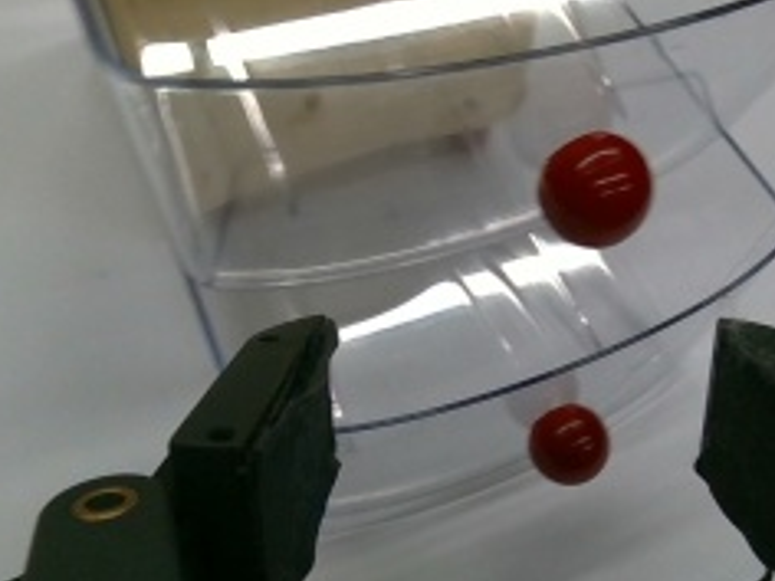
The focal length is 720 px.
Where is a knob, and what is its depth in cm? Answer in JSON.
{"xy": [569, 444], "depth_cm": 14.8}
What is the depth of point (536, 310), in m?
0.217
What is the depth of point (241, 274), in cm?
22.4
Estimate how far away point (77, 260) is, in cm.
22.7
